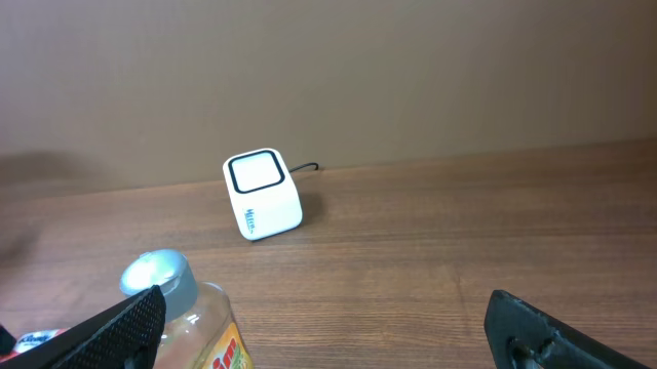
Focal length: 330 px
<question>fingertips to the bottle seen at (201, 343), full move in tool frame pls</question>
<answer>Left by 2.5 in, down by 2.9 in, forward by 1.9 in.</answer>
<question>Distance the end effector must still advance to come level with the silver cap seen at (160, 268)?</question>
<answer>~2.2 in.</answer>
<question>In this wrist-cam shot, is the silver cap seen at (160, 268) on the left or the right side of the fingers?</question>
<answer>Left.</answer>
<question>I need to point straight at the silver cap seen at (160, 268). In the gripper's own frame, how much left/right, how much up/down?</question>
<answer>Left by 3.1 in, down by 1.3 in.</answer>
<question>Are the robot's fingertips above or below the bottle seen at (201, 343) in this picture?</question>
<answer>Above.</answer>
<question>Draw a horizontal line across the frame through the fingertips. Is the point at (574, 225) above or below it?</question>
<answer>Above.</answer>
